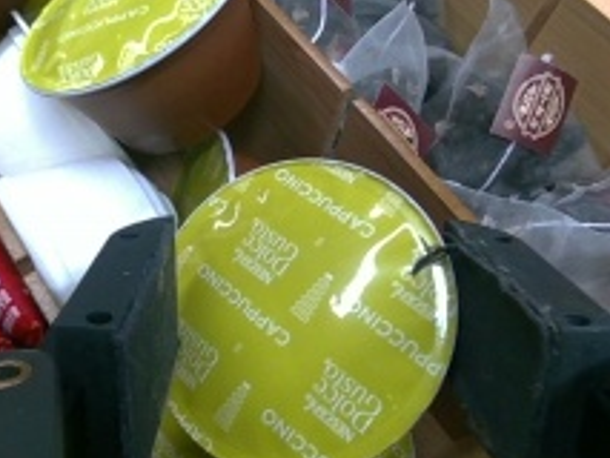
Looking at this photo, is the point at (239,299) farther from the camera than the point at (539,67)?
no
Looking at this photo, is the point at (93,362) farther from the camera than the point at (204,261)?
no
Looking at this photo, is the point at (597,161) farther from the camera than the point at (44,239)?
yes
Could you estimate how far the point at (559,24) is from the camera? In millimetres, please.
159
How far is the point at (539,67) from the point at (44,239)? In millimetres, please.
122
